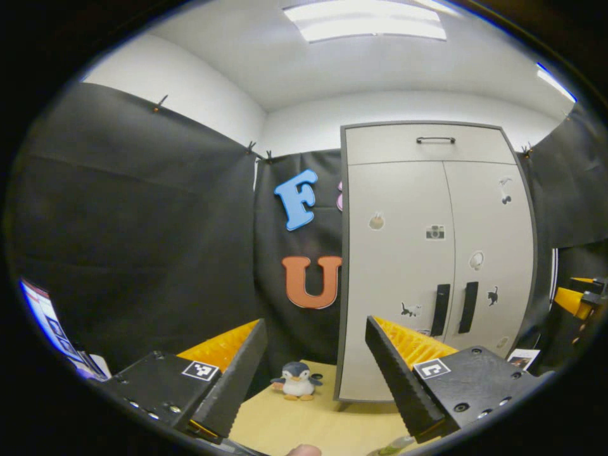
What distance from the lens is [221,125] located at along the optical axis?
149.1 centimetres

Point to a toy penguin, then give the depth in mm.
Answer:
[297,381], 514 mm

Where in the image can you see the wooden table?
[294, 424]

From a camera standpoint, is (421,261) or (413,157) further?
(413,157)

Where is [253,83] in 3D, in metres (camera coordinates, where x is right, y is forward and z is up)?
(-0.575, 1.574, 1.741)

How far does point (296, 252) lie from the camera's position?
39.72 inches

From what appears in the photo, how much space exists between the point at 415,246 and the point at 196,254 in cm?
76.9

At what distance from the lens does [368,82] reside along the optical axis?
56.60 inches

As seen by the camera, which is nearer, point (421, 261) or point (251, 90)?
point (421, 261)

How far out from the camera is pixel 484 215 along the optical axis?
32.3 centimetres

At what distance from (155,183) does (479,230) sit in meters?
1.031

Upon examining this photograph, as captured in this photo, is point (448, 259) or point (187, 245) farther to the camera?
point (187, 245)

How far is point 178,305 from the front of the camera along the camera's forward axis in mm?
625

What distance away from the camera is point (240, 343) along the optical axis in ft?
0.341

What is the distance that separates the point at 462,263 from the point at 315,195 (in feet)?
2.641

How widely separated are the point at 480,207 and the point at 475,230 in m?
0.065

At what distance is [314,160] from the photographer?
1.077 m

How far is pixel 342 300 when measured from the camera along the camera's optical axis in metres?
0.419

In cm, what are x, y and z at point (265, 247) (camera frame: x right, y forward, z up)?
(-20.0, 103.3, -11.3)
